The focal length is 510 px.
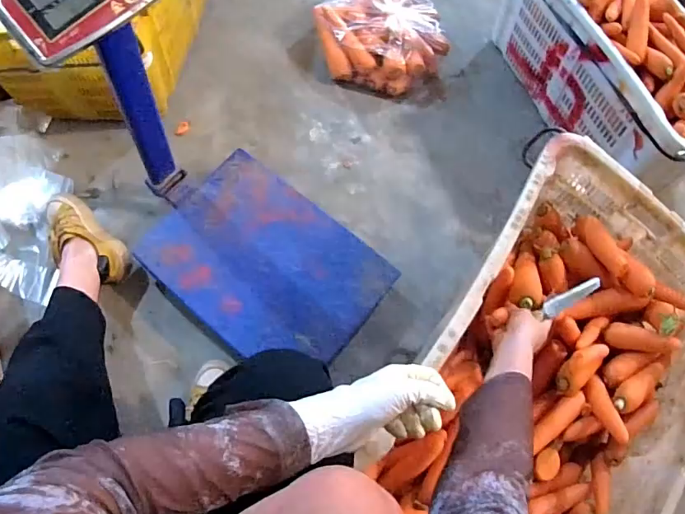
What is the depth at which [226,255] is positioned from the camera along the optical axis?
0.857 m

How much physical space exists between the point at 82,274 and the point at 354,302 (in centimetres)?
48.1

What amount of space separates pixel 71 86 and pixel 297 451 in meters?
0.841

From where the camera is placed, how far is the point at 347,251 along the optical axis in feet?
2.957

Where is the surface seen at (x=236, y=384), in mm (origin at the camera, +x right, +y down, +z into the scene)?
(-101, 128, 487)

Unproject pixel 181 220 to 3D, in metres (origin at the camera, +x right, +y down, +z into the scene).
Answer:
(-0.293, -0.066, 0.888)

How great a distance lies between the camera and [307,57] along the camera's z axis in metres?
1.164

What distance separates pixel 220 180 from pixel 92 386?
44.6cm

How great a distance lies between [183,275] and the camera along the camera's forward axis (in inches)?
33.18

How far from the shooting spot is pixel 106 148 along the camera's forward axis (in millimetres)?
1062

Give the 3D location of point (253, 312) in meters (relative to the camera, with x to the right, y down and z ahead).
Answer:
(-0.150, 0.095, 0.851)

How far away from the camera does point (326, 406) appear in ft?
1.395

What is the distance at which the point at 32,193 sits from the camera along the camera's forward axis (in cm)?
90.1

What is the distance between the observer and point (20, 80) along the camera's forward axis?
2.750ft

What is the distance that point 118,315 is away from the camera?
87.5 cm

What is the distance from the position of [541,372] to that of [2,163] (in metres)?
1.118
